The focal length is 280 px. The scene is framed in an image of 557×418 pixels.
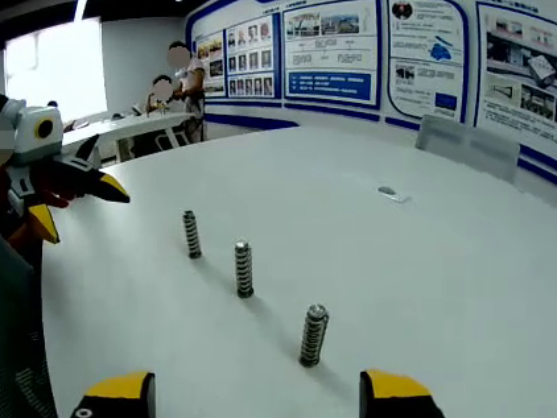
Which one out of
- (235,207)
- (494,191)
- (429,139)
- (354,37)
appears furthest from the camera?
(354,37)

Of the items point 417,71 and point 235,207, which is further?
point 417,71

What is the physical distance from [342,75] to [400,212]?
2.290 metres

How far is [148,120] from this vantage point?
2.032 m

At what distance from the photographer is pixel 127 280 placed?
277 mm

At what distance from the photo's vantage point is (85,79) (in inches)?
128.30

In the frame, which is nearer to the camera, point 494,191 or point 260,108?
point 494,191

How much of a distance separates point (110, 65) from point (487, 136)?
4805 millimetres

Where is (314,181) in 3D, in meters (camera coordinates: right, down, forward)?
(0.075, -0.058, 0.570)

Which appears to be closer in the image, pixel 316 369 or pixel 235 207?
pixel 316 369

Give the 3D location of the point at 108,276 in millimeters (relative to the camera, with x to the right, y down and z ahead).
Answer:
(-202, 76, 281)

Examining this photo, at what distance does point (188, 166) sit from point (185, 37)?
4747 millimetres

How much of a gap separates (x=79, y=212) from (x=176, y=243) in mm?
276

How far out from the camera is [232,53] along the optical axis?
10.996 ft

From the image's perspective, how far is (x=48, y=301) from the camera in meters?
0.230

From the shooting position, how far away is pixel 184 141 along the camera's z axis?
2497mm

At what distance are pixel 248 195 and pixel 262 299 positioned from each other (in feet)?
0.861

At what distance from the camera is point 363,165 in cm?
69.7

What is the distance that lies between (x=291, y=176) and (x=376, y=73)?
200.9cm

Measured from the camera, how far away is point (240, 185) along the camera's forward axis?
1.791 ft

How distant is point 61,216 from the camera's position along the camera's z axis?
1.445 ft

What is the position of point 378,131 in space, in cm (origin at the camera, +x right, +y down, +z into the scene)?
(86.9, -69.5, 226.9)

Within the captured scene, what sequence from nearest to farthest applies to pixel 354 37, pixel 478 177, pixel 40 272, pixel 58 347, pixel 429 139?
pixel 58 347 < pixel 40 272 < pixel 478 177 < pixel 429 139 < pixel 354 37
